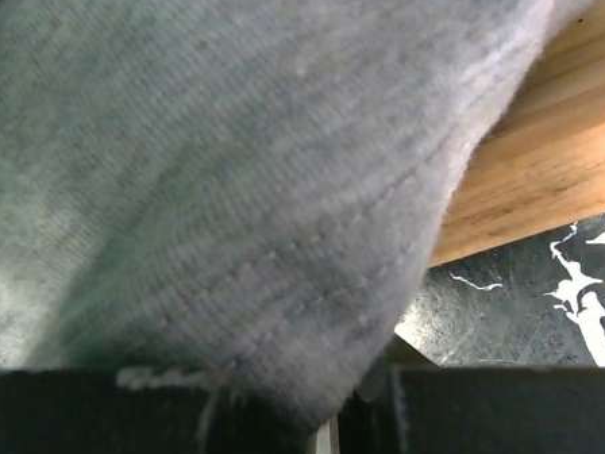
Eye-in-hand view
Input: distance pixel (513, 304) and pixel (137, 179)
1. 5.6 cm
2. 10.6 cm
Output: 2
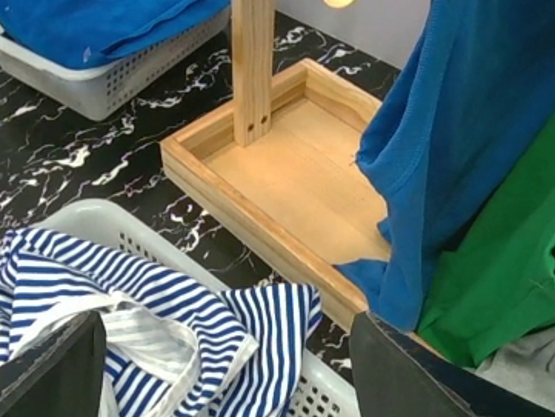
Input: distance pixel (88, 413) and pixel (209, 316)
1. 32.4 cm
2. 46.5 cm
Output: 1
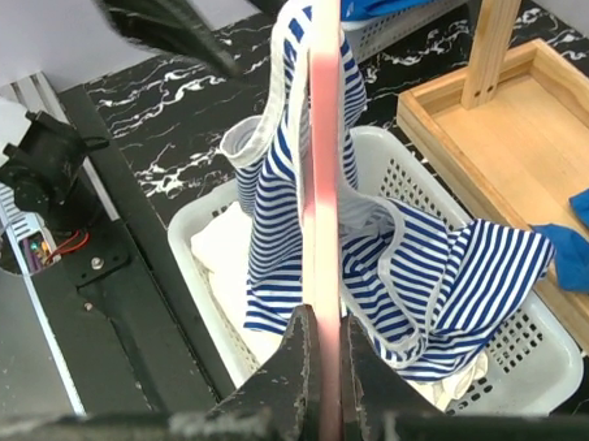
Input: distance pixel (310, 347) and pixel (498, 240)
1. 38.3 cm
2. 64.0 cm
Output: 1
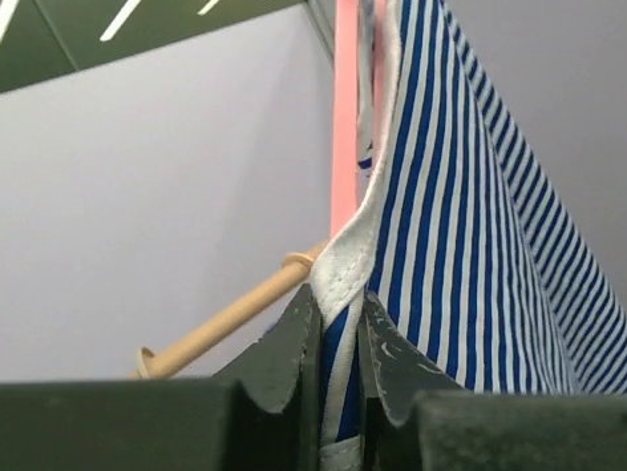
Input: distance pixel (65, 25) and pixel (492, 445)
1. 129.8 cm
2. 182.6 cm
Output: 2
